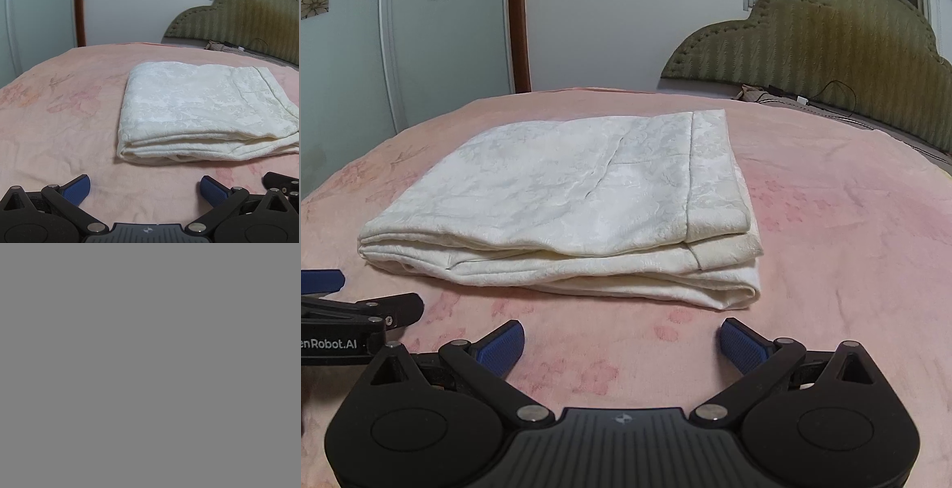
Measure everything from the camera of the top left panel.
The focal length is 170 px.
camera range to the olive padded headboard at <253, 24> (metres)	1.17
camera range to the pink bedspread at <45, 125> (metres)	0.19
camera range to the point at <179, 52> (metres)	0.58
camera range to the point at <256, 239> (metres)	0.04
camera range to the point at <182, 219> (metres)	0.11
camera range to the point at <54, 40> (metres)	1.11
